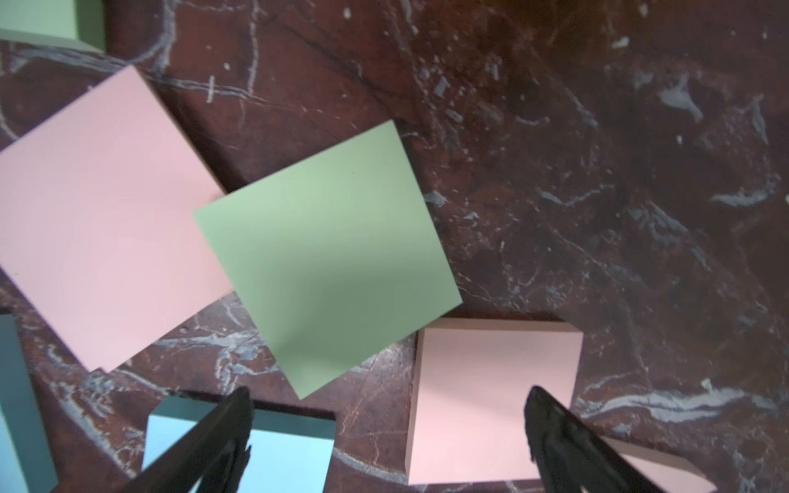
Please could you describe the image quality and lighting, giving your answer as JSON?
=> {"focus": "slightly soft", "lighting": "fairly even on the blocks, with a dim background", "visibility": "blocks are easy to make out"}
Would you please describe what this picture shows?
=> Pastel green, pink and blue blocks lie on a dark reddish-brown marbled surface, with two black gripper fingertips reaching in from the bottom edge.
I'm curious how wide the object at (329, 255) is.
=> about 78 mm
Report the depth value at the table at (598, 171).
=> about 129 mm
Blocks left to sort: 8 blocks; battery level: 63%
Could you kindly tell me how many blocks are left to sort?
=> 8 blocks
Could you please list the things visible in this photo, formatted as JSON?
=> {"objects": ["green blocks", "pink blocks", "blue blocks", "dark reddish-brown marbled surface", "black gripper fingertips"]}
